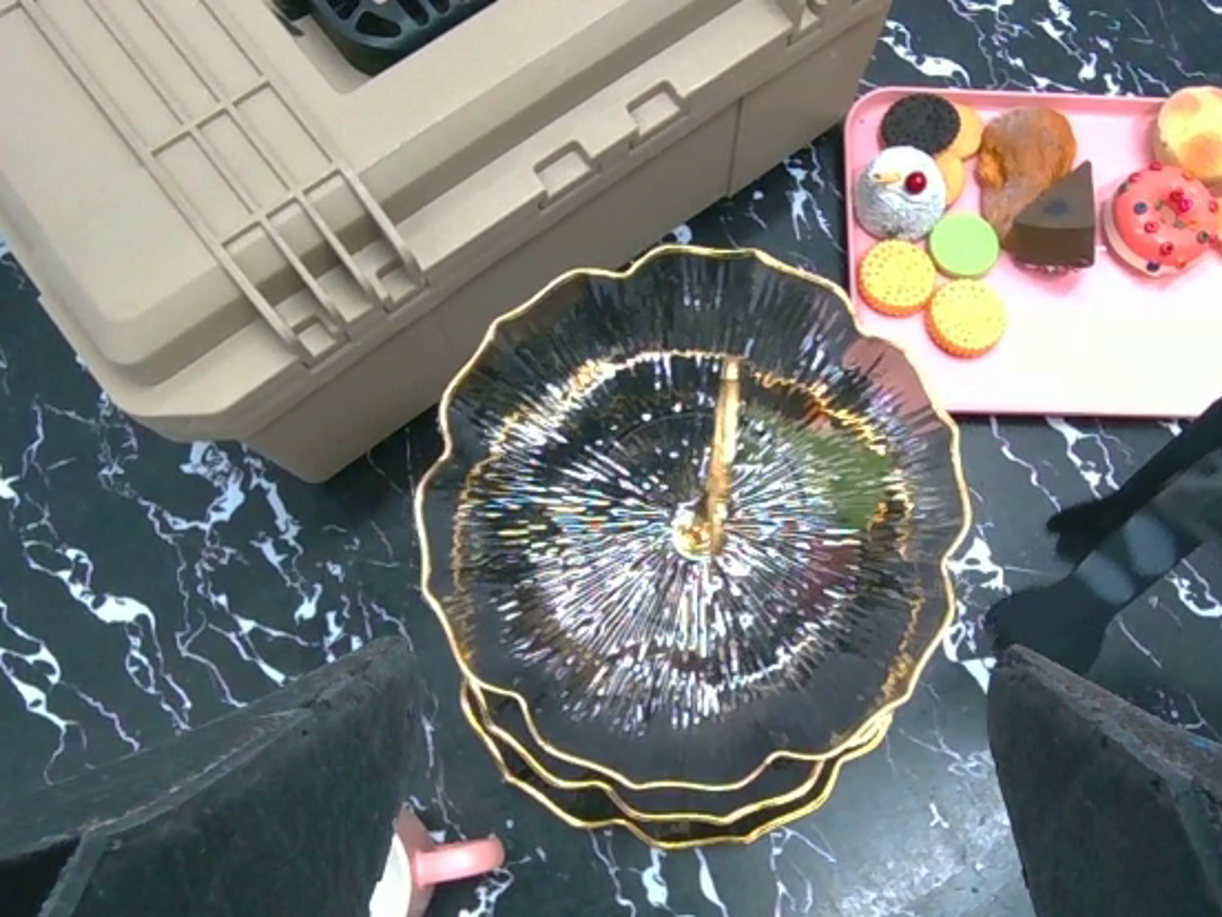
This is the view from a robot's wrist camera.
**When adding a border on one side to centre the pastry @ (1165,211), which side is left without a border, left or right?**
left

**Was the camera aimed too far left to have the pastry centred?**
yes

